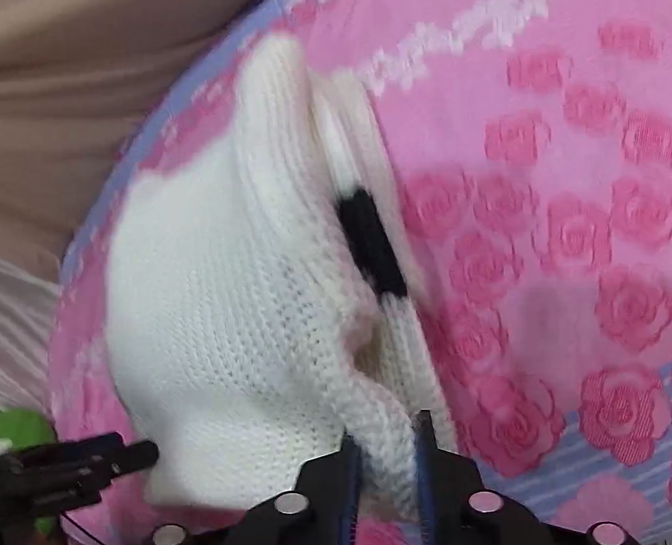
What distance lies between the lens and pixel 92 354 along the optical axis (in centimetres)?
52.0

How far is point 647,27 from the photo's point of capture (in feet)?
0.47

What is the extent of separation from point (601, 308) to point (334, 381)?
104mm

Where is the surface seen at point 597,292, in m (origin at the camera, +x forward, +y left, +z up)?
(0.133, -0.101, -0.005)

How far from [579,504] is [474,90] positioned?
215 millimetres

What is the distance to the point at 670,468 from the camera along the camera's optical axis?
0.09m

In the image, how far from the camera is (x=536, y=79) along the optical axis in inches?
7.20

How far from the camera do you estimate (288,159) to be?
146 millimetres

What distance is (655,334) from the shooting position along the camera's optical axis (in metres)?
0.11

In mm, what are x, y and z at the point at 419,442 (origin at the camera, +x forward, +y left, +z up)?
(98, -22, -45)

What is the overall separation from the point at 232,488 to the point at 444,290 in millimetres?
133

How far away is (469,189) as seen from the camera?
0.621 ft

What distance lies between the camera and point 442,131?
0.700ft

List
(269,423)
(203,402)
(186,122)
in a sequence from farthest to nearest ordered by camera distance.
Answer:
(186,122), (203,402), (269,423)

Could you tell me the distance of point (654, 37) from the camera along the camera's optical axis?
14.0cm

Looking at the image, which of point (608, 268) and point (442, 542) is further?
point (608, 268)

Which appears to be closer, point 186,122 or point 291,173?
point 291,173

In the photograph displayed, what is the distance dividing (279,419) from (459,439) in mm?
73

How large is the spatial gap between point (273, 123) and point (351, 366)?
9.8 centimetres

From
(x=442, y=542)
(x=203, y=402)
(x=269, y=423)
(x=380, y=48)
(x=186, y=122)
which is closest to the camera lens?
(x=442, y=542)

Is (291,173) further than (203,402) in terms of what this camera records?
No

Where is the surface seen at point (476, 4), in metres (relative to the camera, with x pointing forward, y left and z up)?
(0.233, -0.091, 0.199)

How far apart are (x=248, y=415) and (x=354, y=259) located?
0.266 ft
